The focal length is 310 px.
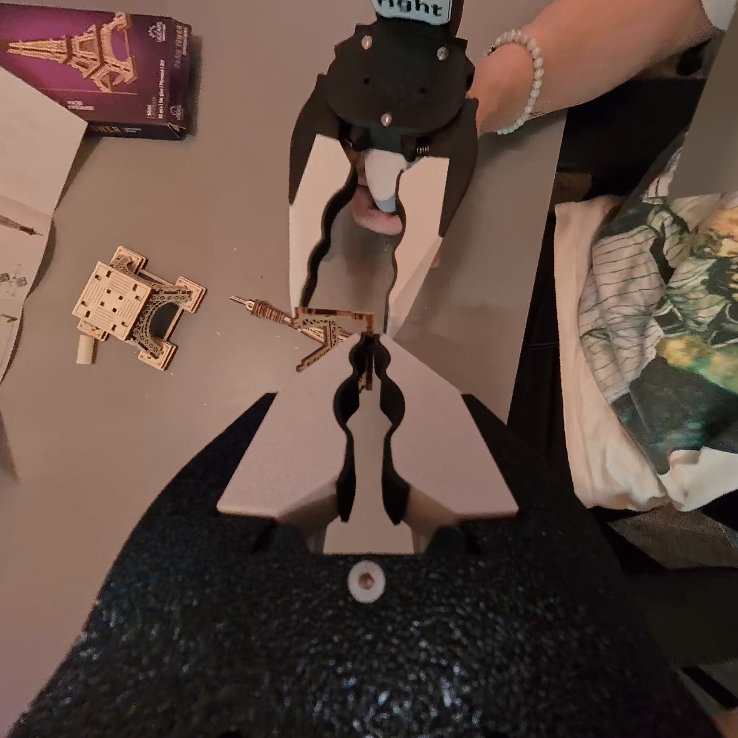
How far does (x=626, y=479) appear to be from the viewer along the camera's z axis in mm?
342

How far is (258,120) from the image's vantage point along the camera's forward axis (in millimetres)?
284

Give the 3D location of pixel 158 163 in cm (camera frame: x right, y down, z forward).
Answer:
(-19.1, -18.7, 28.1)

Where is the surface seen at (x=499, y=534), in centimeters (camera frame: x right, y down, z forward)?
(2.6, 3.2, 6.1)

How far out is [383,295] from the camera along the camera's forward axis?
0.29m

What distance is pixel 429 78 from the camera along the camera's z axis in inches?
6.31

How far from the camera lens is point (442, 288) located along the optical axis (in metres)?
0.29

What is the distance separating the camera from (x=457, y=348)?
0.29 meters

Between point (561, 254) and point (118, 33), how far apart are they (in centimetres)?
46.8

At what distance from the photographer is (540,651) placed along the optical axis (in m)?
0.04

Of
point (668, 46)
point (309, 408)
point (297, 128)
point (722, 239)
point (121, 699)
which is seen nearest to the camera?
point (121, 699)

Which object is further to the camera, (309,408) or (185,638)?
(309,408)

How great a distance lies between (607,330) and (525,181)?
0.553 feet

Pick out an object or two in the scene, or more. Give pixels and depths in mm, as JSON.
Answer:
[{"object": "purple kit box", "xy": [100, 68], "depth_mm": 261}, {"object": "instruction sheet", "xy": [24, 200], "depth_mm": 262}, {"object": "small peg", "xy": [85, 349], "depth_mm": 273}]

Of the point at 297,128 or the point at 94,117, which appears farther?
the point at 94,117

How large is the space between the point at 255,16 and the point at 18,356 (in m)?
0.38

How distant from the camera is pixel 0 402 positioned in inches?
10.93

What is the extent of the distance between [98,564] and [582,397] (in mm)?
511
